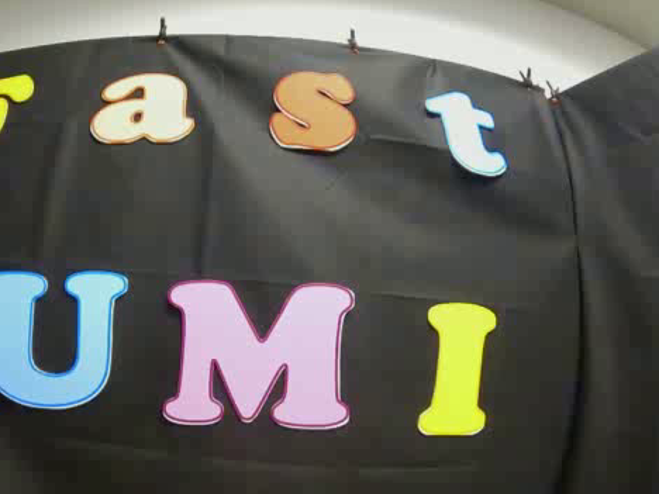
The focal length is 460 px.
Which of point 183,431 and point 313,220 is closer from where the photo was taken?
point 183,431

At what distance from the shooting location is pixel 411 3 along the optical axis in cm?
146.0

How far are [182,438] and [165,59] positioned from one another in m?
1.052

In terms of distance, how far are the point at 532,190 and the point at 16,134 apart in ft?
4.314

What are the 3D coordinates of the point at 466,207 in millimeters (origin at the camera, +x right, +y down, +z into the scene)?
(337, -116, 1068)

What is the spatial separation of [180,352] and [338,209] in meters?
0.479

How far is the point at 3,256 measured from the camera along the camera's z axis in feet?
2.520

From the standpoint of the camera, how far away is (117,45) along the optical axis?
1.052m

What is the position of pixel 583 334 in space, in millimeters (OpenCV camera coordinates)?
(673, 208, 1021)

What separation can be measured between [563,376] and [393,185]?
0.663 m

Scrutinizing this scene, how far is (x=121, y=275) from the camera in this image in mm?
828

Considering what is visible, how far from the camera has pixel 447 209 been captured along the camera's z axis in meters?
1.053

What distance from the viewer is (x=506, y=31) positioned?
1.533 meters

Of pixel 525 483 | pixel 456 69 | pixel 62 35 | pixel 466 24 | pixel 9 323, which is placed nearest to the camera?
pixel 9 323

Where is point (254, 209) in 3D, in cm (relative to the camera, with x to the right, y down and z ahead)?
(-15.5, -9.2, 94.7)

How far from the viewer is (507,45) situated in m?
1.481

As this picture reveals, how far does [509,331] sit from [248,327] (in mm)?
594

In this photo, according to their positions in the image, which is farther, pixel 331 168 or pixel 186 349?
pixel 331 168

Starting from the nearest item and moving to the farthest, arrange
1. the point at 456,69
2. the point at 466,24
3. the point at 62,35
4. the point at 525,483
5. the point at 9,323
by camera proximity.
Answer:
1. the point at 9,323
2. the point at 525,483
3. the point at 62,35
4. the point at 456,69
5. the point at 466,24

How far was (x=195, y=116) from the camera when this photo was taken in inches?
39.72

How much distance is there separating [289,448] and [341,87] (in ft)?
3.216

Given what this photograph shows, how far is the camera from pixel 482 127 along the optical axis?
3.891ft

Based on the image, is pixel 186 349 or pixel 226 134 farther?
pixel 226 134
